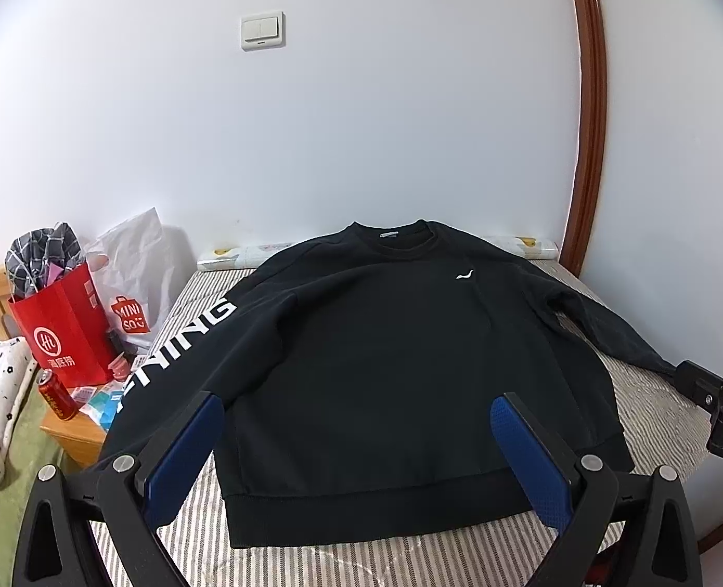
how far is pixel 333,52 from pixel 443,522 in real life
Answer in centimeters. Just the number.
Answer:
72.9
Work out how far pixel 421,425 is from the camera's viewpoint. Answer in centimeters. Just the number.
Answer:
34.0
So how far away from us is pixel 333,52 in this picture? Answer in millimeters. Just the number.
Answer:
480
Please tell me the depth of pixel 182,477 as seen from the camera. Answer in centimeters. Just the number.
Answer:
7.0
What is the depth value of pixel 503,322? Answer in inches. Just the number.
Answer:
19.7
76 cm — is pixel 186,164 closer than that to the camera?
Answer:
yes
